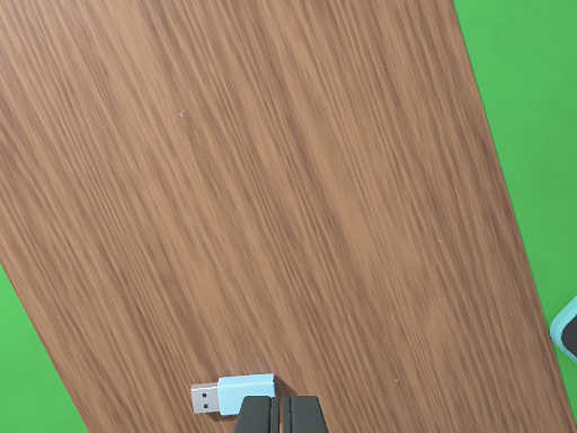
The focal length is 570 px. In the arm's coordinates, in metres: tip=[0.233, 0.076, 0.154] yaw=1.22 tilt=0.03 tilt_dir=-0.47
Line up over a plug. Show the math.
Plug: pixel (230, 392)
Where the gripper would land: (281, 270)
Offset right in the image ≈ -0.022 m
Offset up in the image ≈ -0.053 m
Image right, in the arm's axes = (cos(yaw), sin(yaw)) = (cos(1.22), sin(1.22)) = (0.344, 0.939)
Image up, in the arm's axes = (-sin(yaw), cos(yaw)) = (-0.939, 0.344)
Move = offset right · image right + offset up · image up = -0.022 · (0.344, 0.939) + (-0.053) · (-0.939, 0.344) = (0.042, -0.039) m
New position = tip + move = (0.233, 0.076) + (0.042, -0.039) = (0.275, 0.037) m
Distance to move = √(0.042² + (-0.039)²) = 0.057 m
Lined up before the move (within 0.02 m)? 0.057 ≥ 0.02, so no
